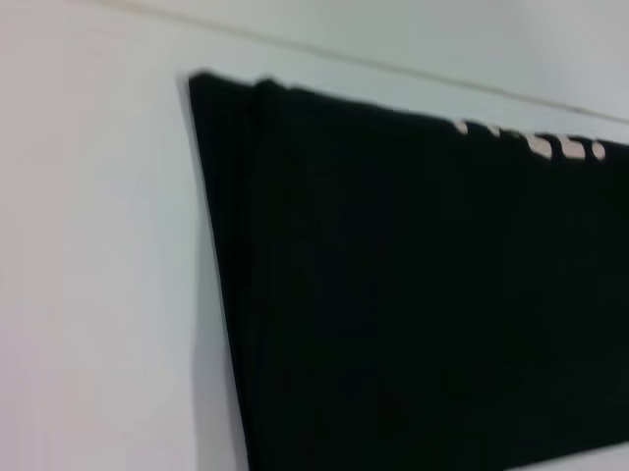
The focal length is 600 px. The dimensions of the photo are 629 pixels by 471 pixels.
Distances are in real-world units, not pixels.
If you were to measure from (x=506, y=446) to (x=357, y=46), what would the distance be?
27.0cm

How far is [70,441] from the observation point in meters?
0.21

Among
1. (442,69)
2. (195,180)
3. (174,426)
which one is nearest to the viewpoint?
(174,426)

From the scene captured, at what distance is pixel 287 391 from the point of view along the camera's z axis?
0.799 ft

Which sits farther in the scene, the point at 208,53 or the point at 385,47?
the point at 385,47

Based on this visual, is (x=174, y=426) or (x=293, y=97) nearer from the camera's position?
(x=174, y=426)

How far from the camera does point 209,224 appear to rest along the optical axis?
0.913 feet

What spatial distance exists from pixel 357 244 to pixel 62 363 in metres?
0.14

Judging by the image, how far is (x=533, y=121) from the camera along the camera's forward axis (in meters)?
0.49

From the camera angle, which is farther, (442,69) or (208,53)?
(442,69)

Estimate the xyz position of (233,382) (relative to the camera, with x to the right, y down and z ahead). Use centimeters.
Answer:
(-3.1, 5.9, 24.8)

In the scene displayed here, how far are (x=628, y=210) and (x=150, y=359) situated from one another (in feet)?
1.25

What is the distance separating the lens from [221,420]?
0.24 meters

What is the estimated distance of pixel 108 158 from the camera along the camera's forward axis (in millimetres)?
271

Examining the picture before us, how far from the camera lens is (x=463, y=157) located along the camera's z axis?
0.38 metres

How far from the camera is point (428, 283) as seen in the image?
0.31 metres

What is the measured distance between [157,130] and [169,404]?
0.13 m

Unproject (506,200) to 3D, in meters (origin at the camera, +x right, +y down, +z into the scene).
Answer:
(0.125, -0.024, 0.380)

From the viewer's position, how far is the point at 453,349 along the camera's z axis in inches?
11.78

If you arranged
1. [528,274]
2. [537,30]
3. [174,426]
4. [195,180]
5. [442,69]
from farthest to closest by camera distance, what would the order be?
[537,30] → [442,69] → [528,274] → [195,180] → [174,426]

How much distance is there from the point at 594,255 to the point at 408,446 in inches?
8.66

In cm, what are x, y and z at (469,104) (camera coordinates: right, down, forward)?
(12.0, -10.1, 45.0)

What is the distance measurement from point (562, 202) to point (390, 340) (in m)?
0.20
